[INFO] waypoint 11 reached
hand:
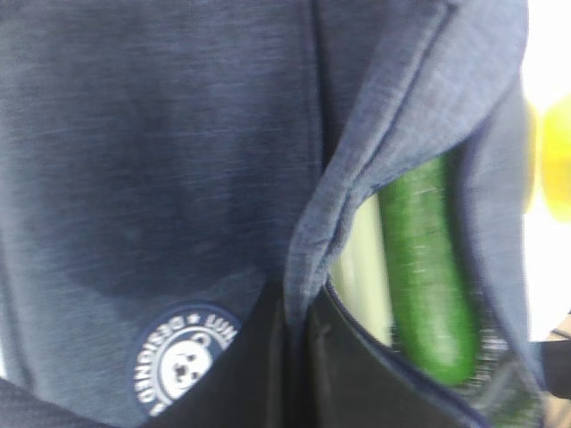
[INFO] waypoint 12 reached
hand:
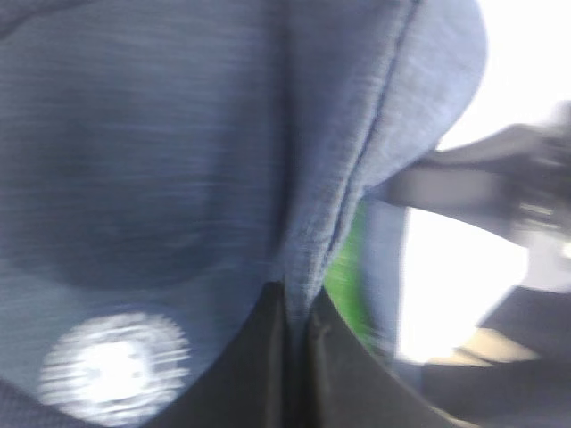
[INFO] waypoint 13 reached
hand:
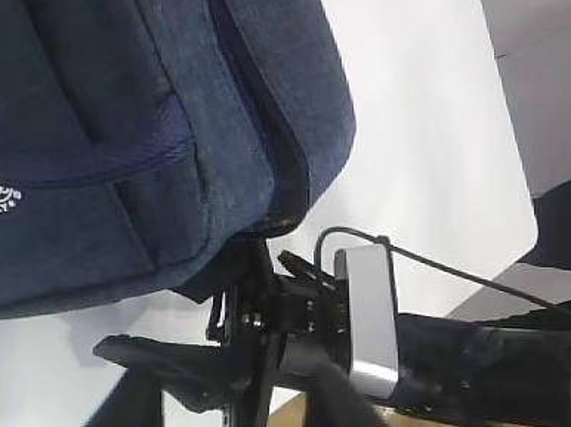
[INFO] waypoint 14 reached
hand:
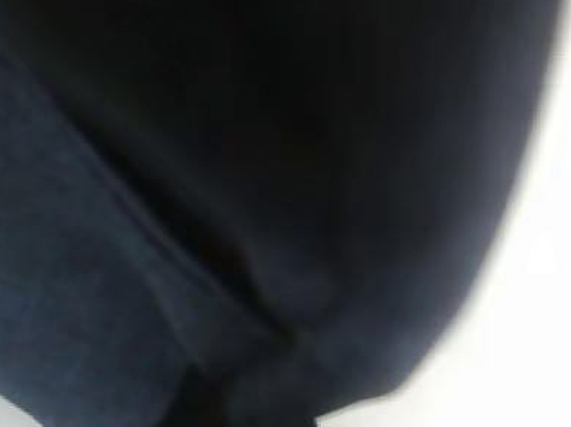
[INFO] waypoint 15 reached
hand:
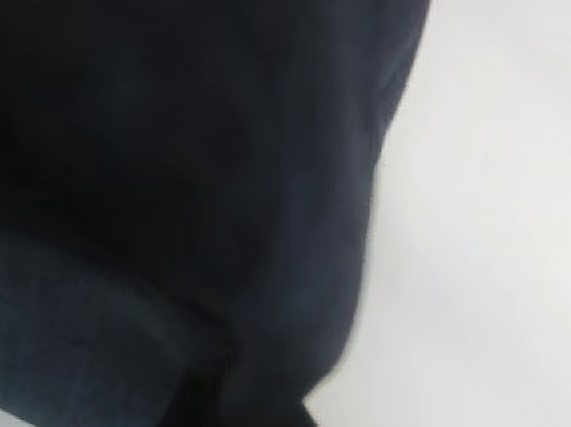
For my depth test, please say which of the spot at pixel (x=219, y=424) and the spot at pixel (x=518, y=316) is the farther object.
In this photo, of the spot at pixel (x=219, y=424) and the spot at pixel (x=518, y=316), the more distant one is the spot at pixel (x=518, y=316).
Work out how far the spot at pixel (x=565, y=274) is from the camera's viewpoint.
Measured from the camera, the spot at pixel (x=565, y=274) is 28.0 cm away.
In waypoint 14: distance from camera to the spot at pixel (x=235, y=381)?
The distance between the lens and the spot at pixel (x=235, y=381) is 10.8 cm.
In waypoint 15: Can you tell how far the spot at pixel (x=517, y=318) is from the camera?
The range from the camera to the spot at pixel (x=517, y=318) is 27.1 cm.
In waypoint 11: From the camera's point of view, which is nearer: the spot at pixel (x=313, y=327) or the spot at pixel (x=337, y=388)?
Of the spot at pixel (x=313, y=327) and the spot at pixel (x=337, y=388), the camera is closer to the spot at pixel (x=337, y=388).
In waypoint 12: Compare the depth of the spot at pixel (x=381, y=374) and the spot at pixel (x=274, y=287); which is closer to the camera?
Comparing the spot at pixel (x=381, y=374) and the spot at pixel (x=274, y=287), the smaller distance from the camera belongs to the spot at pixel (x=381, y=374).
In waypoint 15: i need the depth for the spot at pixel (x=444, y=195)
The camera is separated from the spot at pixel (x=444, y=195) by 27.8 cm.
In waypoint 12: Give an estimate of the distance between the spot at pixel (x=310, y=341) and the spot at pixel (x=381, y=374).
Measured in 3D, the distance from the spot at pixel (x=310, y=341) to the spot at pixel (x=381, y=374) is 1.6 cm.
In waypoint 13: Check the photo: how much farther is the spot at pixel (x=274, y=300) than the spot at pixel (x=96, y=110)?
The spot at pixel (x=274, y=300) sits deeper in the scene than the spot at pixel (x=96, y=110), by 7.5 cm.
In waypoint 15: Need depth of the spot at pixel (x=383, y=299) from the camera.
The estimated depth of the spot at pixel (x=383, y=299) from the camera is 26.3 cm.
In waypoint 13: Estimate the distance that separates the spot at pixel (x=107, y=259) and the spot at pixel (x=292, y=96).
In the real scene, the spot at pixel (x=107, y=259) and the spot at pixel (x=292, y=96) are separated by 11.9 cm, point to point.
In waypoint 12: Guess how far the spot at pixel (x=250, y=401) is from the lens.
From where the picture was taken, the spot at pixel (x=250, y=401) is about 6.7 cm away.
